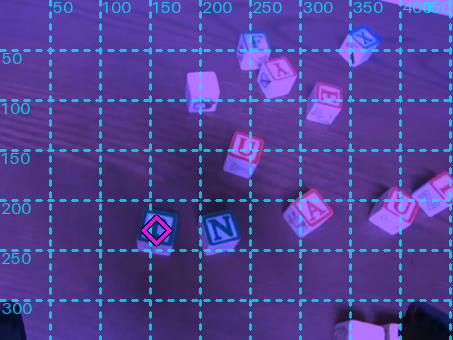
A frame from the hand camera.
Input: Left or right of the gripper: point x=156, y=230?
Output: left
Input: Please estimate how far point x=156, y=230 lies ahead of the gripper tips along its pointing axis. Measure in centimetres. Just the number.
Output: 20.9
